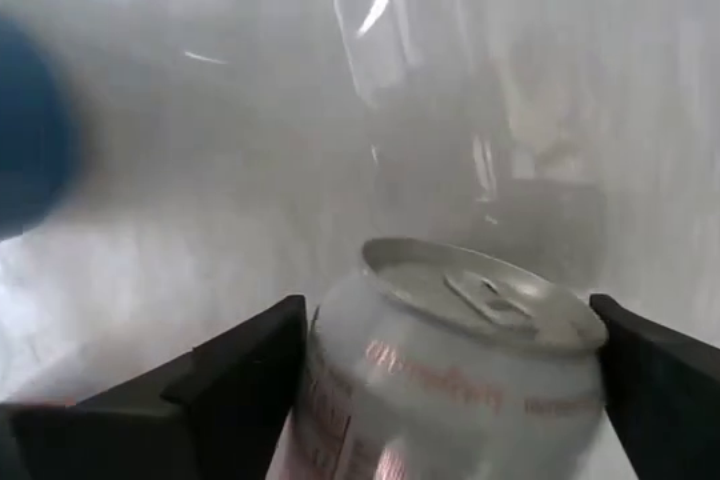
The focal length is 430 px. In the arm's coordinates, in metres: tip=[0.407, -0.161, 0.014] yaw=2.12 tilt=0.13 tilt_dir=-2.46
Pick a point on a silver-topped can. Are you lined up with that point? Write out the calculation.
Silver-topped can: at (452, 392)
Spot straight below the gripper: (449, 318)
Offset right in the image ~ -0.002 m
Offset up in the image ~ 0.002 m
Image right, in the arm's axes = (cos(yaw), sin(yaw)) = (cos(2.12), sin(2.12)) = (-0.522, 0.853)
Image up, in the arm's axes = (-sin(yaw), cos(yaw)) = (-0.853, -0.522)
Move = offset right * image right + offset up * image up = -0.002 * (-0.522, 0.853) + 0.002 * (-0.853, -0.522) = (-0.001, -0.003) m
Goal = tip + move = (0.407, -0.161) + (-0.001, -0.003) = (0.406, -0.164) m
Length of the move = sqrt((-0.001)**2 + (-0.003)**2) = 0.003 m
Lined up (within 0.02 m)? 0.003 < 0.02, so yes
